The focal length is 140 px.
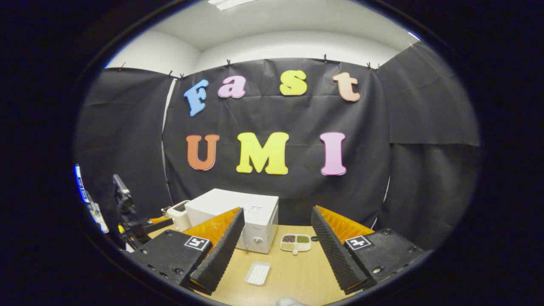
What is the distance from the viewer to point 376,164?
75.9 centimetres

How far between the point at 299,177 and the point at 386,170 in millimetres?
677

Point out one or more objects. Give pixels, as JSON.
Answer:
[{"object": "empty white tray", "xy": [258, 273]}]

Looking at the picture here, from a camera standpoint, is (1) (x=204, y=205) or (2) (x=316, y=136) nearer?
(1) (x=204, y=205)

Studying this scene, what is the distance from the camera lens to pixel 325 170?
828 mm

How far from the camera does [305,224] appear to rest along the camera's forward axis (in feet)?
2.819

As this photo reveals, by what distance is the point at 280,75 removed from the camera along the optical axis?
0.846m

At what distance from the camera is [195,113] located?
0.929 meters

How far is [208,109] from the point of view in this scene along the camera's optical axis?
0.931m

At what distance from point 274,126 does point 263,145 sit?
0.564 feet

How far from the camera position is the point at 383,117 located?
0.726 m

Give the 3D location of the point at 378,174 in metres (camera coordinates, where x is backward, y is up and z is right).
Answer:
(-0.757, -0.155, 0.751)

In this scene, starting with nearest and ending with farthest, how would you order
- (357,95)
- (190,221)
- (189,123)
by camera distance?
(190,221)
(357,95)
(189,123)

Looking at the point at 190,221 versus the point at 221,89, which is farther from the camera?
the point at 221,89

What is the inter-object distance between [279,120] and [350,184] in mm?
691

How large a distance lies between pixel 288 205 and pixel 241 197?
35.3cm

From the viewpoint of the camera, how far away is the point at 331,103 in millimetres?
797

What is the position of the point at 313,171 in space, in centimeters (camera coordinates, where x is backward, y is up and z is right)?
(-84.6, -11.7, 25.1)
